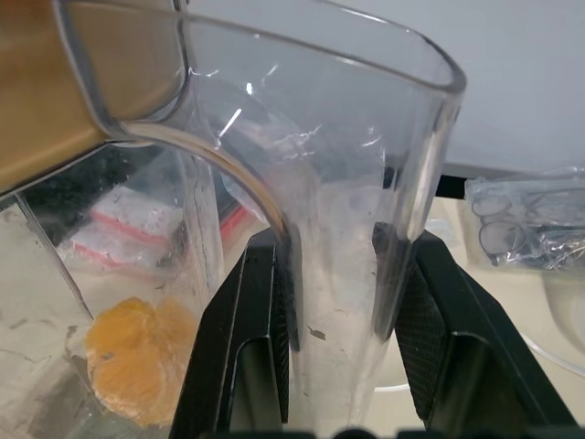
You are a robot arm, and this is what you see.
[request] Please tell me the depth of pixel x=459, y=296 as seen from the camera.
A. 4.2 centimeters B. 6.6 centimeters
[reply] B.
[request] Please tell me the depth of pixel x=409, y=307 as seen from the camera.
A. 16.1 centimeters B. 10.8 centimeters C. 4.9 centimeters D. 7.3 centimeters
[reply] D.
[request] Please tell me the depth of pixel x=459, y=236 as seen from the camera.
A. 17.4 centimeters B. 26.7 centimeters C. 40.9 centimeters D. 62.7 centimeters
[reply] C.
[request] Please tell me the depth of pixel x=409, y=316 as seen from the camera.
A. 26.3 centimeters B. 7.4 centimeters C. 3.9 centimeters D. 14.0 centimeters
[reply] B.
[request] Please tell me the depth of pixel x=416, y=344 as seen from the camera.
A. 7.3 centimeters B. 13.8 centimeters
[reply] A.
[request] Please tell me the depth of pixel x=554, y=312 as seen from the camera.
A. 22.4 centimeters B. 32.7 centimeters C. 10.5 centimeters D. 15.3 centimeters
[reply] B.
